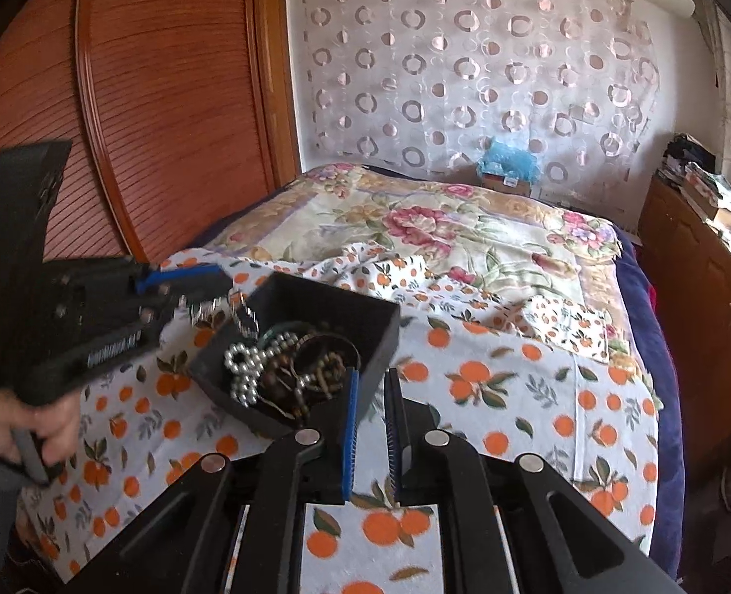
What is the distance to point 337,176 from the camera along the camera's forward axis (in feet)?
4.161

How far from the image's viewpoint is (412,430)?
82 millimetres

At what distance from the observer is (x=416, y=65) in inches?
56.43

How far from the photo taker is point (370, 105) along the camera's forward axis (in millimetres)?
1724

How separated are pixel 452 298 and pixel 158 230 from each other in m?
0.909

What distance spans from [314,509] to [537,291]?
765 millimetres

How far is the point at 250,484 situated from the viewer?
63 millimetres

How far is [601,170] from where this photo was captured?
130.5 cm

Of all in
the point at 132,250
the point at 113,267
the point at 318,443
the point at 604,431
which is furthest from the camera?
the point at 132,250

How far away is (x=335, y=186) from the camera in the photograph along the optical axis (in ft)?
4.012

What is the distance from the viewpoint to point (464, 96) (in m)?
1.468

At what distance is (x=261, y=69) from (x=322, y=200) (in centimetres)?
64.1

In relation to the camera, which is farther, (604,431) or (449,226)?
(449,226)

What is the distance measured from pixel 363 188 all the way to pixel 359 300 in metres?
1.093

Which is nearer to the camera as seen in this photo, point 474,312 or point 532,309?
point 532,309

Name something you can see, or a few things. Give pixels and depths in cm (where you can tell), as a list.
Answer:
- orange-print cloth (496, 380): 24.3 cm
- dark bangle (294, 328)
- box (333, 296): 26.0 cm

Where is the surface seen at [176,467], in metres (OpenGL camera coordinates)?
(-0.159, -0.141, -0.189)

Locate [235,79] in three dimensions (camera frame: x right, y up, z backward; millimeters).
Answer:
(-495, 822, -856)
